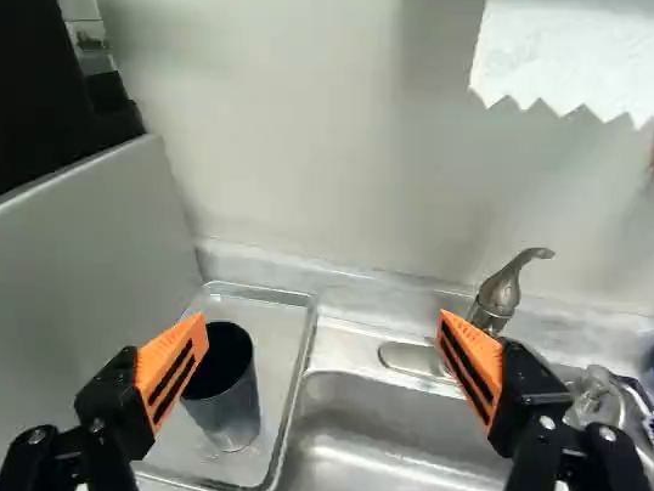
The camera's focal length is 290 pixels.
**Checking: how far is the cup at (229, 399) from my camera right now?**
10.7 in

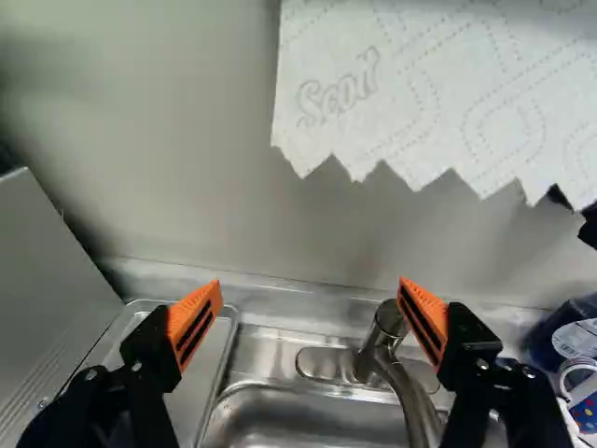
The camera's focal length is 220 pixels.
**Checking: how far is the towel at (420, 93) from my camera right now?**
2.9 in

